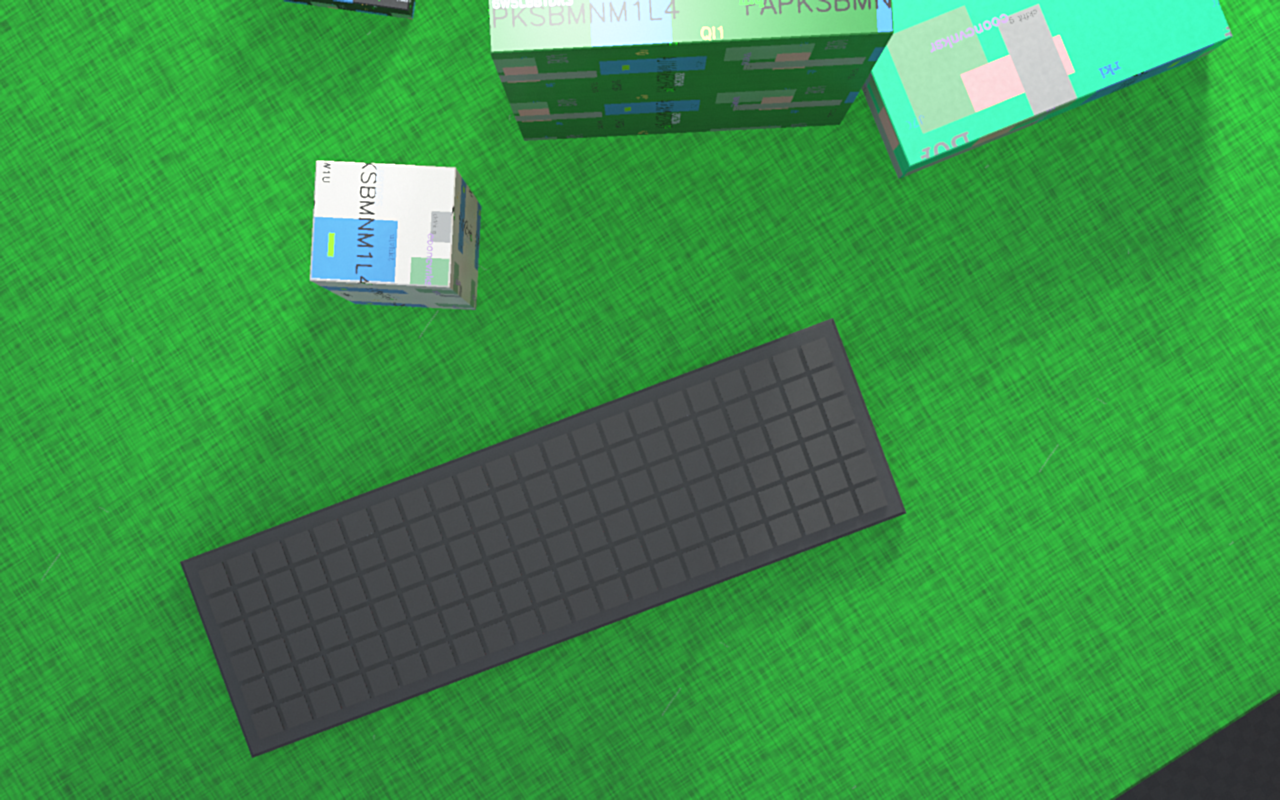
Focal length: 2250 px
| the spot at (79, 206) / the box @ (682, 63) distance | 0.5 m |
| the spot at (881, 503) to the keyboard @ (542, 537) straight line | 0.2 m |
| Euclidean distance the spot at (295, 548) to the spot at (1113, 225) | 0.5 m |
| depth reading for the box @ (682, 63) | 1.2 m |
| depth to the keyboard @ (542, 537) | 1.4 m |
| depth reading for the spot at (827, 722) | 1.4 m |
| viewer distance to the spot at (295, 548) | 1.4 m |
